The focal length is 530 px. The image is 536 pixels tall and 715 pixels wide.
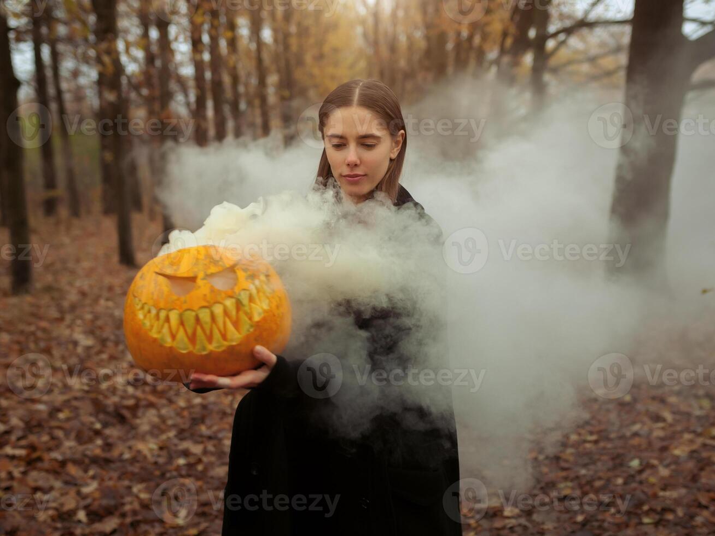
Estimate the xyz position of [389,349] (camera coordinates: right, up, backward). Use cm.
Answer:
(13, -35, -225)

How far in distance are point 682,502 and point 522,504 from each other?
1.29 metres

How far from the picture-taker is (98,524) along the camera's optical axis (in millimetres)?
4575

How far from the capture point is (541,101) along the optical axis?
51.0ft

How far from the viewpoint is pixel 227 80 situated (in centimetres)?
2203

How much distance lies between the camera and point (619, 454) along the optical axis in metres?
5.32

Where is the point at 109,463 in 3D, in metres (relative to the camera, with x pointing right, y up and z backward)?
(-2.53, -1.99, -5.43)

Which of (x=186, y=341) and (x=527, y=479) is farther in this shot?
(x=527, y=479)

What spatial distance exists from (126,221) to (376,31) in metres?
17.5

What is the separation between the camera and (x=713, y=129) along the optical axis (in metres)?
19.9

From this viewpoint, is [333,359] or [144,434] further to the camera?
[144,434]

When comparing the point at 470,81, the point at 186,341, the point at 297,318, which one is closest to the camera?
the point at 186,341

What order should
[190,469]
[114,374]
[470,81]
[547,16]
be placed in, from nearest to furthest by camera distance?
[190,469] < [114,374] < [547,16] < [470,81]

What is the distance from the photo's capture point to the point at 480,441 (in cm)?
573

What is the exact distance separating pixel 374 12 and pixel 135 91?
16.9 meters

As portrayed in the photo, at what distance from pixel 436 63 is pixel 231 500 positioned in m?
21.6

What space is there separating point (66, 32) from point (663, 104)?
18761mm

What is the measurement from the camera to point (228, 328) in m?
2.04

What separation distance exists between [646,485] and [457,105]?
18546 mm

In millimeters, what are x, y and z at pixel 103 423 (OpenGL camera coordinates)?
(-2940, -1792, -6165)

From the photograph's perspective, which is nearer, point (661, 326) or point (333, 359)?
point (333, 359)

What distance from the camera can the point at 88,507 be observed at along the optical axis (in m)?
4.73

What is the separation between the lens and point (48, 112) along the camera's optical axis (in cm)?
1605
